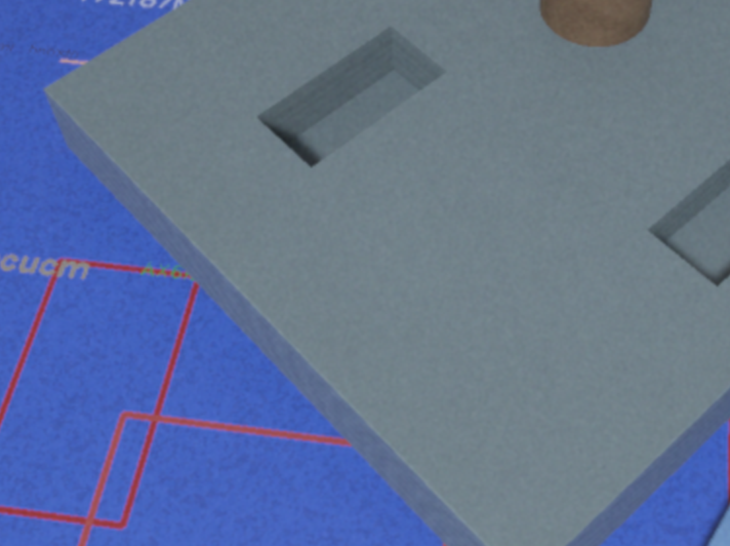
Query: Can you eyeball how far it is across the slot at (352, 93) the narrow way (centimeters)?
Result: 2.4cm
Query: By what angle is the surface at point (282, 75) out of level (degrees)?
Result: 0°
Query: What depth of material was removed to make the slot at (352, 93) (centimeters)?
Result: 1.9cm
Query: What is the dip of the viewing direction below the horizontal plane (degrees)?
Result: 58°
